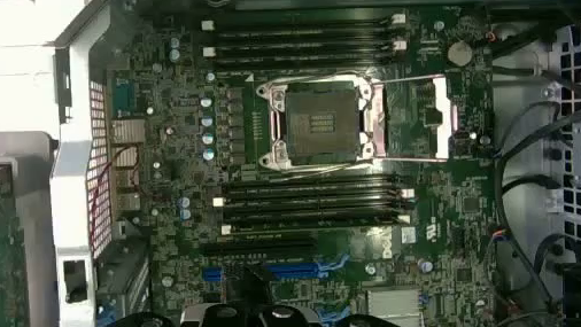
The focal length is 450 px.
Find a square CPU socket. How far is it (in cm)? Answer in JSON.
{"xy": [322, 110], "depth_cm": 35.9}
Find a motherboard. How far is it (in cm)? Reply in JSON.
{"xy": [309, 146], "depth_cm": 36.0}
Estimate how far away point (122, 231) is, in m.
0.335
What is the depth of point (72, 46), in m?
0.221
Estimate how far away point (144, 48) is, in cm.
35.5
